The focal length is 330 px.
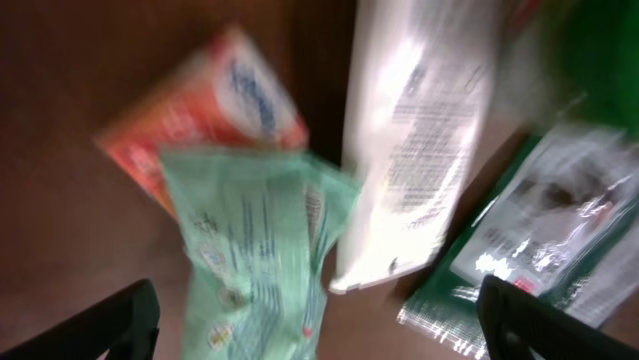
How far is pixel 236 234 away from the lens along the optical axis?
12.8 centimetres

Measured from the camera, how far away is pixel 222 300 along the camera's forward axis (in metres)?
0.147

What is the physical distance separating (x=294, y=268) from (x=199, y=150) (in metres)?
0.062

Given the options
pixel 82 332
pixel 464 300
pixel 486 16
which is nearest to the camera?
pixel 82 332

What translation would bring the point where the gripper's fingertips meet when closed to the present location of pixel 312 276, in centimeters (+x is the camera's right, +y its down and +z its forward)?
(-0.3, 0.8, 4.6)

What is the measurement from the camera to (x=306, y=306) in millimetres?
148

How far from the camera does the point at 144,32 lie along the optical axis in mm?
145

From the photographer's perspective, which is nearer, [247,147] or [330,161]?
[247,147]

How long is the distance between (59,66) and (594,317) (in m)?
0.339

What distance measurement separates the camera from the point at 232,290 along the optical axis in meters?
0.145

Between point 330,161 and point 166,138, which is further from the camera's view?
point 330,161

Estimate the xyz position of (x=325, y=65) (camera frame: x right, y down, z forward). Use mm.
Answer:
(3, -57, 160)

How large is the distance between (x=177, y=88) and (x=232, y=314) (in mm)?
101

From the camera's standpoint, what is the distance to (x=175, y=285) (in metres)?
0.178

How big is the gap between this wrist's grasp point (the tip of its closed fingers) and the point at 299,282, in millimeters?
45

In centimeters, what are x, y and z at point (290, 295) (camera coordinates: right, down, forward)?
(-1.3, 5.0, 14.1)

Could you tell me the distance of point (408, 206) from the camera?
151 millimetres

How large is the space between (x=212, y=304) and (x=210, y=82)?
0.098 meters

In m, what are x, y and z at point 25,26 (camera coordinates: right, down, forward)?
(-0.127, -0.066, 0.138)

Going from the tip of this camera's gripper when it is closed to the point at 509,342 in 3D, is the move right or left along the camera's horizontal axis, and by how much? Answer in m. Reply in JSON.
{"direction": "right", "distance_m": 0.049}

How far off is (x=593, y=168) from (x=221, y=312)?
206mm

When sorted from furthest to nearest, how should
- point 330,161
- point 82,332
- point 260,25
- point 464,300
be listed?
point 464,300 > point 330,161 > point 260,25 > point 82,332

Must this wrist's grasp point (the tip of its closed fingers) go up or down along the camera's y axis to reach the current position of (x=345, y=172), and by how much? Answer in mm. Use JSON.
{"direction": "up", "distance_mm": 38}

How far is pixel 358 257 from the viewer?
15.5cm

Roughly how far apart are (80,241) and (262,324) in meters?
0.103

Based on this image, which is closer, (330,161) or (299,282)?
(299,282)

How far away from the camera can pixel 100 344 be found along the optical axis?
0.070 metres
